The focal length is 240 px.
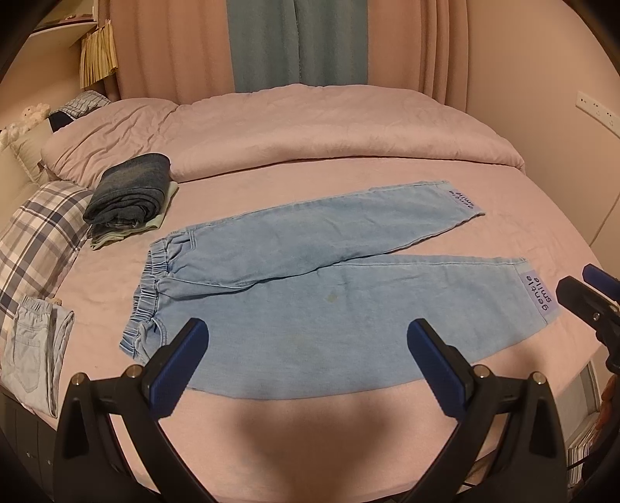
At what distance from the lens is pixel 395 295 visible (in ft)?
0.988

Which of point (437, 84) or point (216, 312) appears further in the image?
point (437, 84)

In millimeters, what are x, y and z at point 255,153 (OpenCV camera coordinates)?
(-135, -259, 560)

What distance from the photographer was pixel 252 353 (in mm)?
256

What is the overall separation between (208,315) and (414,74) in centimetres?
154.0

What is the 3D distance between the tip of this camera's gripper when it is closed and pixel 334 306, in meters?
0.172

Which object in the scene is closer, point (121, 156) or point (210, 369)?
point (210, 369)

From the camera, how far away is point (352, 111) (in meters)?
0.711

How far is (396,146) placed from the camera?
1.892 ft

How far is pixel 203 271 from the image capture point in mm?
332

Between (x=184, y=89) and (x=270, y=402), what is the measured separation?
1.454m

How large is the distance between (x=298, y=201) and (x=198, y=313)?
0.282m

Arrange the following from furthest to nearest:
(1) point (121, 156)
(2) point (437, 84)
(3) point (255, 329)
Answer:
(2) point (437, 84), (1) point (121, 156), (3) point (255, 329)

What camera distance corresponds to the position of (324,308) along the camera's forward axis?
0.971 feet

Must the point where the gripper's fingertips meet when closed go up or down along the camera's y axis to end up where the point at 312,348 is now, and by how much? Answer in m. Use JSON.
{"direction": "down", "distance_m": 0.070}

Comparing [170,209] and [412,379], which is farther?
[170,209]

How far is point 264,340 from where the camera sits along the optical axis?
0.268 metres

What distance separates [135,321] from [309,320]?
24.4cm

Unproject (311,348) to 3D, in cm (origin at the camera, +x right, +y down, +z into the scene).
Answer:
(0.3, 10.6, 26.0)

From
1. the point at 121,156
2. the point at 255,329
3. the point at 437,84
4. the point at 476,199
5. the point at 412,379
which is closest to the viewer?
the point at 412,379

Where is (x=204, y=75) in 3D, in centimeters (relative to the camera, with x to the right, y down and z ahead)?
(-56.0, -96.9, 93.4)

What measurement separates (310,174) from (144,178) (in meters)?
0.394

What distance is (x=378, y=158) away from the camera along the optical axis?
1.955ft

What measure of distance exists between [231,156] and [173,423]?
57.5cm

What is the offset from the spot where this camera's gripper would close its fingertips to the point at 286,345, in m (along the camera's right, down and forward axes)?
(-0.026, 0.069, 0.133)

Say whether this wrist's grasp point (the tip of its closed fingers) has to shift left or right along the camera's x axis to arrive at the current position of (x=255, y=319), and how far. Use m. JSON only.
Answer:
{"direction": "left", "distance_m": 0.067}

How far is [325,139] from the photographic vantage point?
0.565 metres
